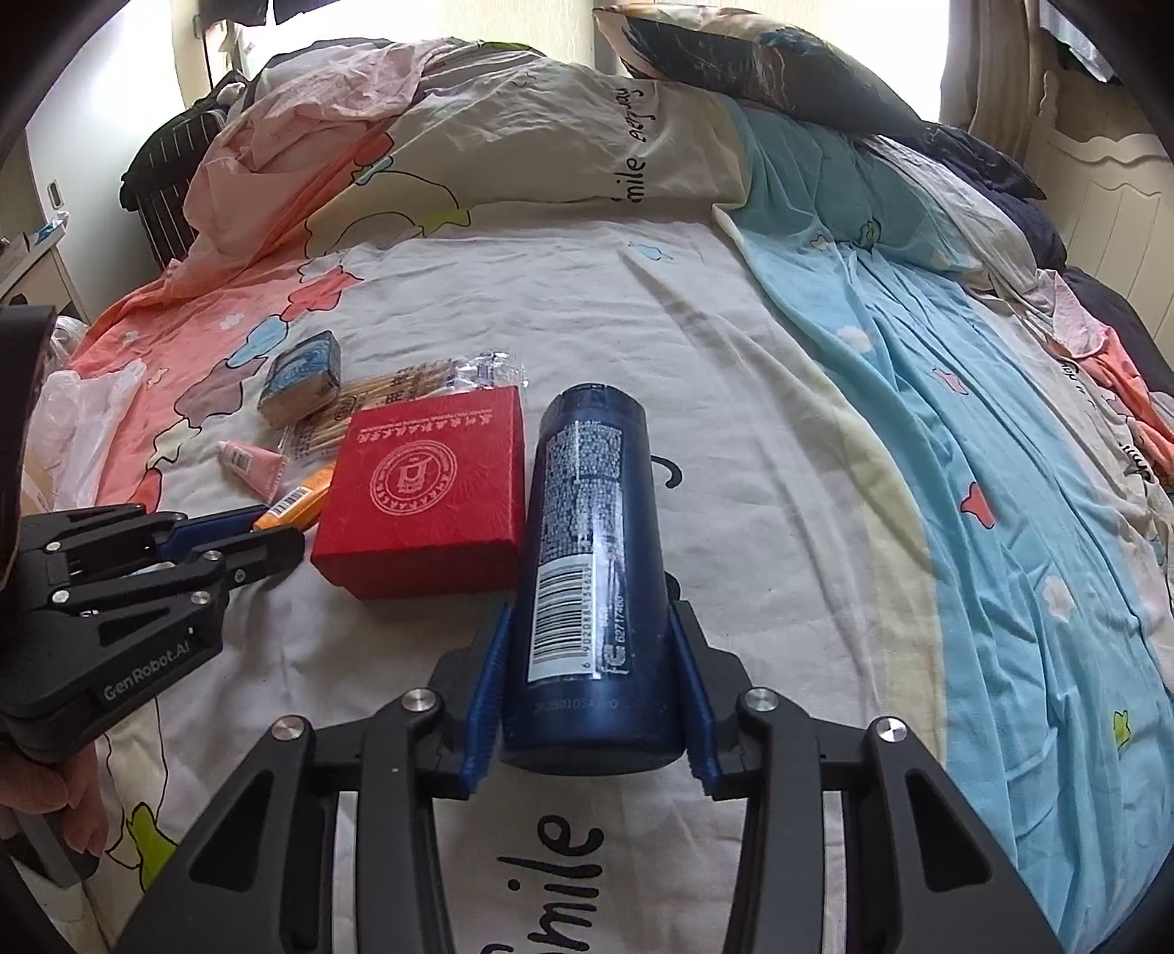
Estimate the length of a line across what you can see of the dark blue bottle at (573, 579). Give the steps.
Actual size ≈ 3.5 cm
Opposite edges: (519, 579), (664, 579)
Apparent size = 664 - 519 = 145 px
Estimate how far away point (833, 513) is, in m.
0.169
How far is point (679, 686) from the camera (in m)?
0.090
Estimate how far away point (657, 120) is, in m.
0.338
